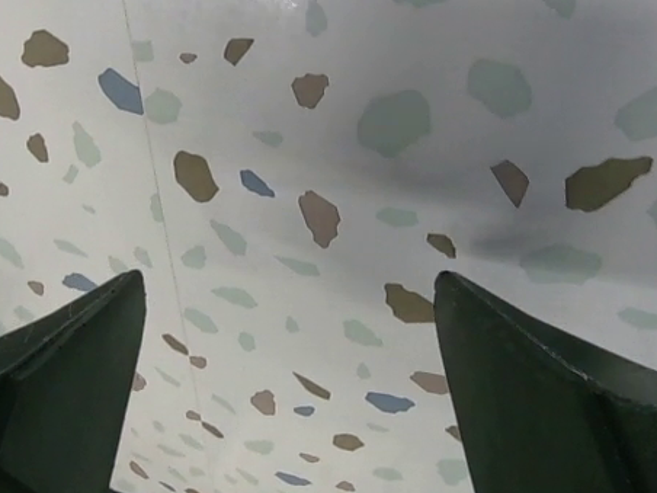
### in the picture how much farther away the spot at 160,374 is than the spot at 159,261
0.059 m

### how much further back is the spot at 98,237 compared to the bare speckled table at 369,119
0.068 m

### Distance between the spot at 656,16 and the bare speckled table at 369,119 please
0.062 m

